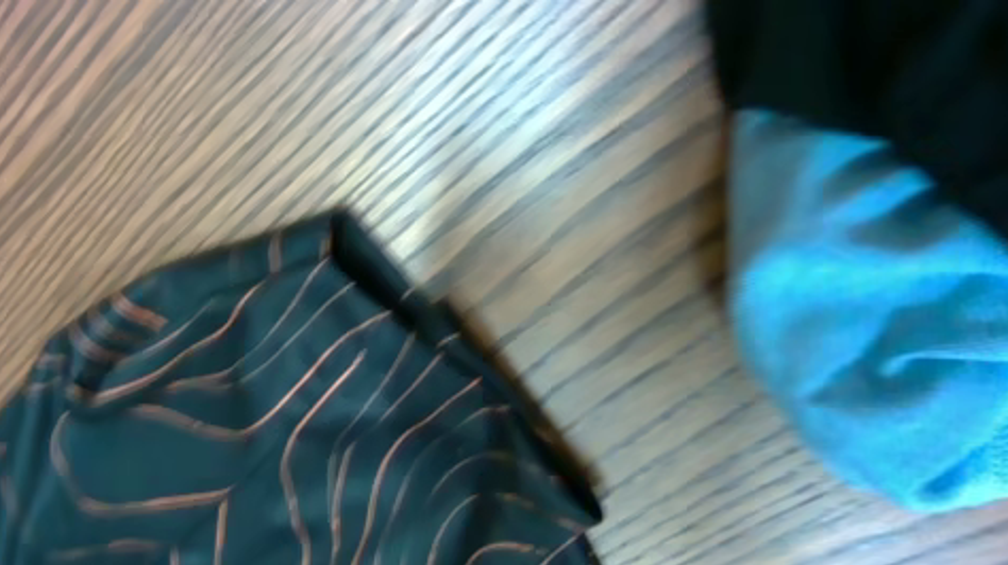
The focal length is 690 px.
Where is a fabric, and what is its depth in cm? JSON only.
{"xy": [913, 338], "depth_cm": 13.3}
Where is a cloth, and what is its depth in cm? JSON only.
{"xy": [955, 77], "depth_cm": 10.8}
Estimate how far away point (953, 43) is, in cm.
10.7
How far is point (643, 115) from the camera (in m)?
0.152
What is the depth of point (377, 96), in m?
0.166
